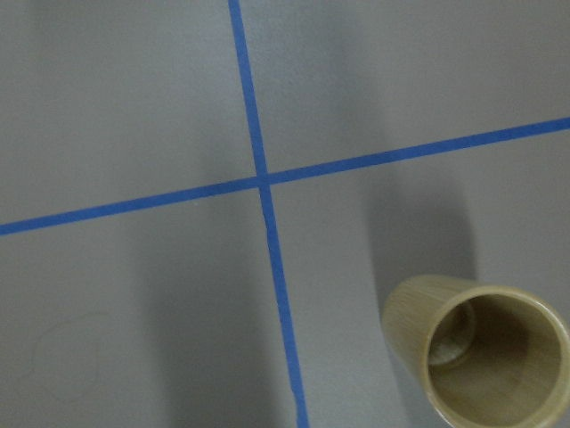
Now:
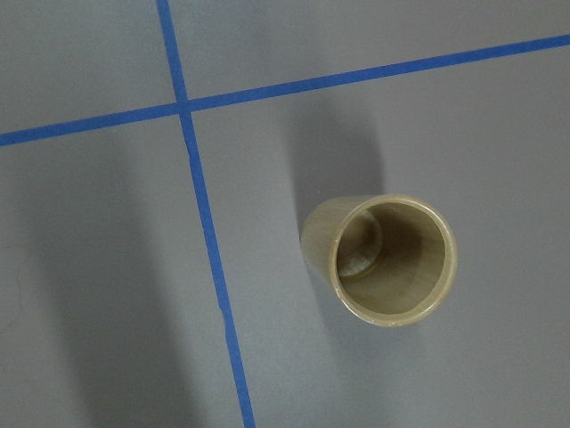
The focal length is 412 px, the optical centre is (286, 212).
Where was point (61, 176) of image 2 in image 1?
[144, 246]
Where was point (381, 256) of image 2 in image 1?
[475, 345]
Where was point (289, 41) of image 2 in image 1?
[369, 114]
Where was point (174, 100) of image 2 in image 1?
[254, 174]
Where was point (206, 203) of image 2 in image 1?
[281, 277]
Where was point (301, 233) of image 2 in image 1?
[382, 312]
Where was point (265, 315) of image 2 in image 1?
[342, 402]
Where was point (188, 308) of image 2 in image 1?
[259, 388]
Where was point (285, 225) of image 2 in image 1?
[364, 303]
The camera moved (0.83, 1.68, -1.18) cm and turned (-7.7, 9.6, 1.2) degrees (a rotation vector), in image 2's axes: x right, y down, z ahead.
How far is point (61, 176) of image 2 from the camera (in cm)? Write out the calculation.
Match in image 1: (144, 246)
Lens distortion: small
With the camera's turn undone = (144, 246) rotated by (7.7, -9.6, -1.2) degrees = (62, 195)
Parallax in y = 195 - 176 = 19 px
Pixels from centre = 195 - 212 = -17 px
Depth = (focal length * move down - pixels from centre * move ahead) / parallax = (412 * 1.68 - (-17) * (-1.18)) / 19 = (692.16 - 20.06) / 19 = 672.1 / 19 = 35.4 cm
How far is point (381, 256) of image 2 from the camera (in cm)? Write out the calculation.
Match in image 1: (475, 345)
Lens distortion: small
With the camera's turn undone = (475, 345) rotated by (7.7, -9.6, -1.2) degrees = (394, 277)
Parallax in y = 277 - 256 = 21 px
Pixels from centre = 277 - 212 = 65 px
Depth = (focal length * move down - pixels from centre * move ahead) / parallax = (412 * 1.68 - 65 * (-1.18)) / 21 = (692.16 - (-76.7)) / 21 = 768.86 / 21 = 36.6 cm
